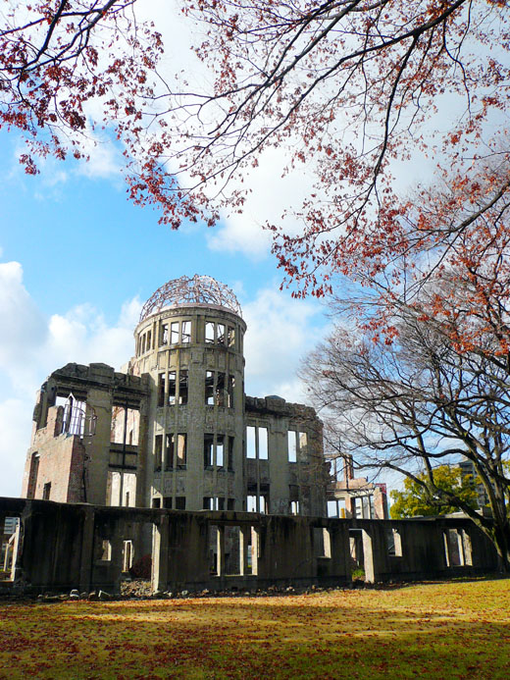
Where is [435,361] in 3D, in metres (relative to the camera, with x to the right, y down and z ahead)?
(6.15, 0.73, 19.12)

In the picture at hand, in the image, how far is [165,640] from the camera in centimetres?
895

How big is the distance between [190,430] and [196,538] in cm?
1380

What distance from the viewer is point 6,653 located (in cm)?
790

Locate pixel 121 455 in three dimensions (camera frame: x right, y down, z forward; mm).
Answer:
(-7953, 6875, 33406)

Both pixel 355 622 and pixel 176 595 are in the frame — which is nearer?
pixel 355 622

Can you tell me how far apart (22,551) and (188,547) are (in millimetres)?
5504

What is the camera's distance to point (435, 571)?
2619 centimetres

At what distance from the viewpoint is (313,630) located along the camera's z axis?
10.2 meters

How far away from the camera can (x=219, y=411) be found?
1346 inches

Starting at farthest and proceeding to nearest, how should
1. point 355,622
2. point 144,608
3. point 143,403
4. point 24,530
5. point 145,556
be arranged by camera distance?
point 143,403 > point 145,556 > point 24,530 > point 144,608 > point 355,622

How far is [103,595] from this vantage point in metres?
16.7

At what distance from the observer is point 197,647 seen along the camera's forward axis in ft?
27.2

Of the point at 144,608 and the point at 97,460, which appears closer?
the point at 144,608

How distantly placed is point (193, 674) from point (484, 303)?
35.1 ft

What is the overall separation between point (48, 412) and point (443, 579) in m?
21.9

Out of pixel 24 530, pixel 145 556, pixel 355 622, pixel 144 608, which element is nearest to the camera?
pixel 355 622

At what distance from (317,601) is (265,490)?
21819 mm

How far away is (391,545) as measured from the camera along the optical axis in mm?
44344

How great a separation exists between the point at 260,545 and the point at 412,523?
867cm

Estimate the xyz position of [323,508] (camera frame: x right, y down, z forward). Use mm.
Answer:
(4757, 11774, 39250)

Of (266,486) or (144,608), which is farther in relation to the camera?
(266,486)

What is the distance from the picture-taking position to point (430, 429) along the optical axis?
1980cm
